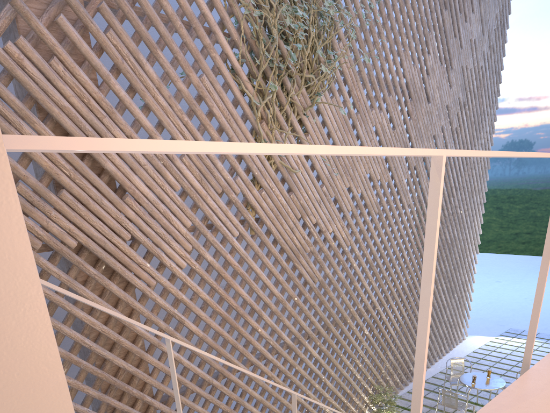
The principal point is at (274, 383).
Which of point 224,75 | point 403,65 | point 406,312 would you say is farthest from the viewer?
point 406,312

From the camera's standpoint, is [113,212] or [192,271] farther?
[192,271]

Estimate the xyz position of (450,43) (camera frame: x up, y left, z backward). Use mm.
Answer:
(2648, -1365, -3440)

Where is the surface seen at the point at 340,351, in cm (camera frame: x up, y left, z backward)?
(24, -48, -320)

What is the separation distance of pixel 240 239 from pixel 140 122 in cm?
73

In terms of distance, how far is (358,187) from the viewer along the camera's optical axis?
2894 mm

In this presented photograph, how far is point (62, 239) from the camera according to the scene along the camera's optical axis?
1.53 m

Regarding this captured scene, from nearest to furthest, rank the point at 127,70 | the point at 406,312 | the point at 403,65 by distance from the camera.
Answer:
the point at 127,70 → the point at 403,65 → the point at 406,312

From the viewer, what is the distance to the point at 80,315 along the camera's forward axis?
5.39 feet

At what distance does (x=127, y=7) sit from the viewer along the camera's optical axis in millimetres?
1526

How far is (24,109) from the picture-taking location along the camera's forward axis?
136 cm

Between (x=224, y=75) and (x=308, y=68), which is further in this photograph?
(x=308, y=68)

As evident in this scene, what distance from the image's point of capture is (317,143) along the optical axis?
8.12 feet

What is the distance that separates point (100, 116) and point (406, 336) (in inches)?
126

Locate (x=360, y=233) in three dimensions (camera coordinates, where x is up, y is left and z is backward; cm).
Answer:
(108, -61, -316)

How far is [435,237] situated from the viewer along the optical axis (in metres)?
0.64

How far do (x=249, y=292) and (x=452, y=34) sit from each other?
9.45ft

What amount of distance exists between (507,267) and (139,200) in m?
10.00

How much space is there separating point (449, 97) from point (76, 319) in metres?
3.60

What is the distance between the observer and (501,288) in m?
7.97

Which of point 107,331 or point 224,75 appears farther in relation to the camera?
point 224,75

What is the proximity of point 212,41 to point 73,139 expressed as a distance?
81.2 inches

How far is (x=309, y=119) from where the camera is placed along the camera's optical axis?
2.38m
